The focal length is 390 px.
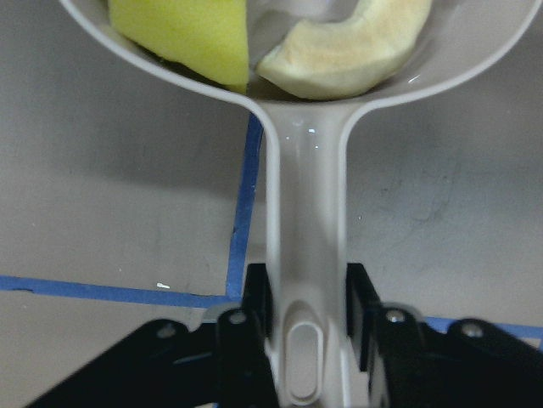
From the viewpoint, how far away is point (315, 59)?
0.17 m

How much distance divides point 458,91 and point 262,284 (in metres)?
0.19

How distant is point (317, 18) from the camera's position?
0.20m

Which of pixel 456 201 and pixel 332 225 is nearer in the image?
pixel 332 225

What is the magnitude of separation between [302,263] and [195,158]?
0.11m

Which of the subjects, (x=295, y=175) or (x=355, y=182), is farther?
(x=355, y=182)

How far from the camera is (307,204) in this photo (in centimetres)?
15.2

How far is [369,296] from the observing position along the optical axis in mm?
125

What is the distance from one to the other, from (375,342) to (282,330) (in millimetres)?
51

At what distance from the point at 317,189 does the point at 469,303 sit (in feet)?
0.60

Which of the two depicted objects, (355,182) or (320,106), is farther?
(355,182)

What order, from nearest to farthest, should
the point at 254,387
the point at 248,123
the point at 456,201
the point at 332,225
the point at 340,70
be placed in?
the point at 254,387 → the point at 332,225 → the point at 340,70 → the point at 248,123 → the point at 456,201

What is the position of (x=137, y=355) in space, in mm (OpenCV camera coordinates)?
(-33, 36, 92)

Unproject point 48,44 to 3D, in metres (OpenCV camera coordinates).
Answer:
(-0.124, -0.087, 0.214)

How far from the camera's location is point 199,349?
100 mm

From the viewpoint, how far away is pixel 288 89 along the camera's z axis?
0.18m

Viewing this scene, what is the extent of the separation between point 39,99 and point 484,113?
266 millimetres

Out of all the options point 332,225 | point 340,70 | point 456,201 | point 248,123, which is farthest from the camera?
point 456,201

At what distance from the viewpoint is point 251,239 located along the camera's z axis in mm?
245

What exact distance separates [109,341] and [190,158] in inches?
4.98

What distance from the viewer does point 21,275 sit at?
233 millimetres

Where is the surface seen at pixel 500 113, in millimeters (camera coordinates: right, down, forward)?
(143, -57, 249)

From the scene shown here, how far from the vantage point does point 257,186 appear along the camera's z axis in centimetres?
24.0
